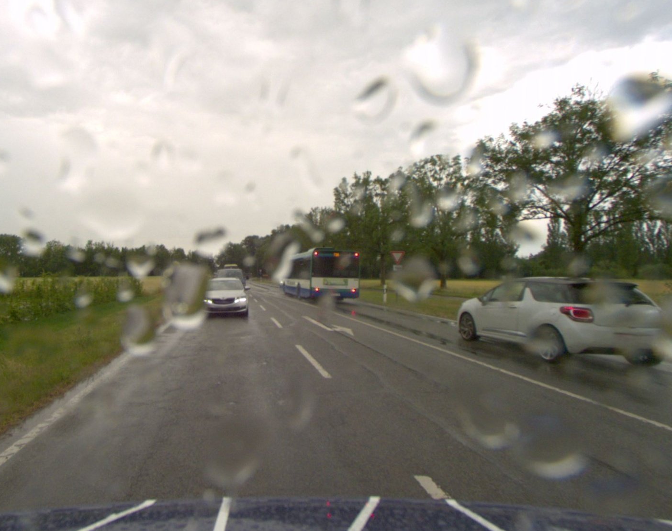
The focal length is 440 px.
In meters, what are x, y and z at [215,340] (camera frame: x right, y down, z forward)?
(-3.08, 1.89, 10.50)

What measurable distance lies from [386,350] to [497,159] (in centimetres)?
1806

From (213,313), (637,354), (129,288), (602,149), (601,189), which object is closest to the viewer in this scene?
(637,354)

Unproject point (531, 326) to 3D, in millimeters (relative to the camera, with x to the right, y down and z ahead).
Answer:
(3178, 1089, 8608)

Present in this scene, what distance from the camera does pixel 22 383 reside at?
5585 mm

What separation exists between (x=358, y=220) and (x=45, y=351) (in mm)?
42501

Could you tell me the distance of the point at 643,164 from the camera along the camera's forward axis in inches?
1067

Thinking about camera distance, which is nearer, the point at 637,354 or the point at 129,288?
the point at 637,354

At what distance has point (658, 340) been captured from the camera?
673cm

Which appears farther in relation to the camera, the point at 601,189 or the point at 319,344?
the point at 601,189

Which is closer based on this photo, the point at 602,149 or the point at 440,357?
the point at 440,357

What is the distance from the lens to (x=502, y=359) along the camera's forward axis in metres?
9.11

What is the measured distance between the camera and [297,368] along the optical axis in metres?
7.47

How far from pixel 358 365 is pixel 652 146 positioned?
849 inches

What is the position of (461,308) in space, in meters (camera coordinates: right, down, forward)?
(5.52, 2.11, 22.96)

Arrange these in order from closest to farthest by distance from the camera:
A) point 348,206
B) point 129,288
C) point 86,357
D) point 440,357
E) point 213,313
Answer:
point 86,357 < point 440,357 < point 213,313 < point 129,288 < point 348,206

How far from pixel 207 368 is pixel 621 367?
600 centimetres

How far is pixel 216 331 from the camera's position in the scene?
12.1m

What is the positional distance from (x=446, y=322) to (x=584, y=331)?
333 inches

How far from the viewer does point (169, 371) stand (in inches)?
277

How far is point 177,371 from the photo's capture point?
6999 millimetres

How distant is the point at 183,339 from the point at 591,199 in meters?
22.8

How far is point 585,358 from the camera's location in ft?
24.5
